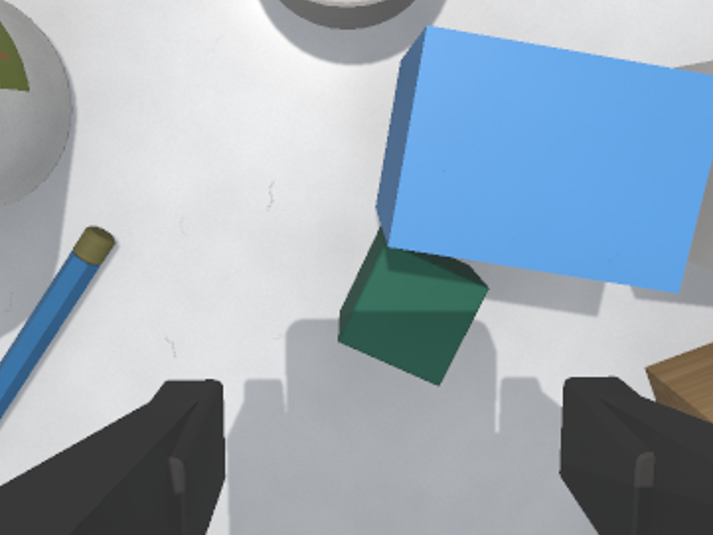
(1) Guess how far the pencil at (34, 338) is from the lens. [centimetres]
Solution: 20.2 cm
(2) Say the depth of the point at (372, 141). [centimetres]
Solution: 19.9 cm
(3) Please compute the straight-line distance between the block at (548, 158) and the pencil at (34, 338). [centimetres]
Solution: 16.1 cm
